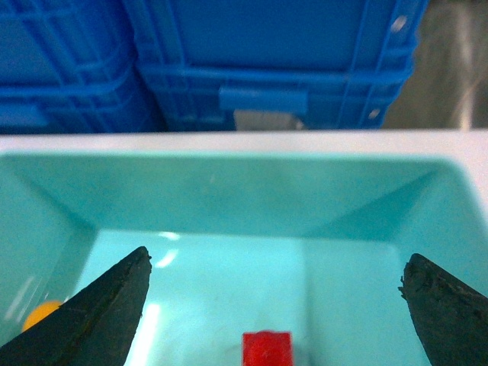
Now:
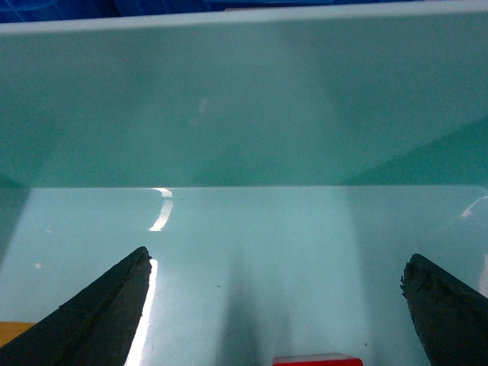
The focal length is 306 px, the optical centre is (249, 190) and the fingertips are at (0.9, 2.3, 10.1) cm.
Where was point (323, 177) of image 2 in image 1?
[287, 233]
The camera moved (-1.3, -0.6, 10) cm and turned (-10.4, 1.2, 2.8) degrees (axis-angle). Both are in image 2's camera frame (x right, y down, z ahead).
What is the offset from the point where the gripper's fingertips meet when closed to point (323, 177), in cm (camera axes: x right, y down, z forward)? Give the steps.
In image 1: (287, 233)
Lens distortion: small
Corrected for the turn = (287, 233) rotated by (10.4, -1.2, -2.8) degrees = (281, 175)
Shift in x = 281 - 323 = -42 px
Pixels from centre = 281 - 249 = 32 px
Depth = (focal length * move right - pixels from centre * move ahead) / shift = (306 * (-1.3) - 32 * 10) / (-42) = (-397.8 - 320) / (-42) = -717.8 / (-42) = 17.1 cm
Right of the camera = (x - centre x) * depth / focal length = (323 - 249) * 17.1 / 306 = 4.1 cm
Down from the camera = (y - centre y) * depth / focal length = (177 - 190) * 17.1 / 306 = -0.7 cm
From the fingertips = (right, down, depth) - fingertips = (4.1, -0.7, 17.1) - (0.9, 2.3, 10.1) = (3.2, -3.0, 7.0) cm
Would the fingertips close on that exact spot? no
